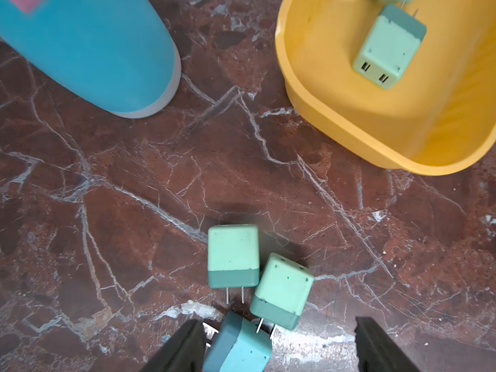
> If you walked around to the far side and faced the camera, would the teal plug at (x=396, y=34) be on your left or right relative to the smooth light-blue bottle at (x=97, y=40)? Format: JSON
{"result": "left"}
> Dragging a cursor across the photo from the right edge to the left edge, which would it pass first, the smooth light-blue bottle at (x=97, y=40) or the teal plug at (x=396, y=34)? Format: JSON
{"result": "the teal plug"}
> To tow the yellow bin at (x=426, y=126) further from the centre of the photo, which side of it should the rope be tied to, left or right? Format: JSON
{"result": "right"}
